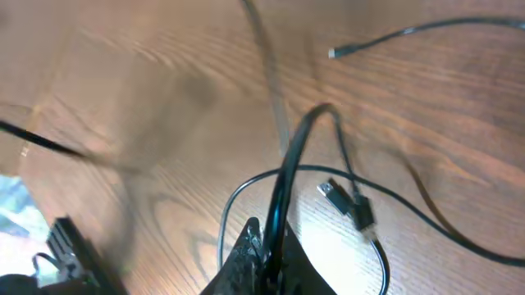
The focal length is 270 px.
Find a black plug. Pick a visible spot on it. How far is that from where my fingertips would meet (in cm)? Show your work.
Where the fingertips would meet: pixel (259, 243), depth ≈ 9.5 cm
Black plug: pixel (358, 210), depth ≈ 26.7 cm
Ahead = object depth − fingertip depth = 26.7 − 9.5 = 17.2 cm
Right of the fingertips ≈ 9.9 cm
Down from the fingertips ≈ 3.0 cm
Total distance = √(ahead² + right² + down²) = √(17.2² + 9.9² + 3.0²) = 20.1 cm
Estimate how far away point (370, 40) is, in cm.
28.9
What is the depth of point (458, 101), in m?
0.24
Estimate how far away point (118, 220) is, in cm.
47.6
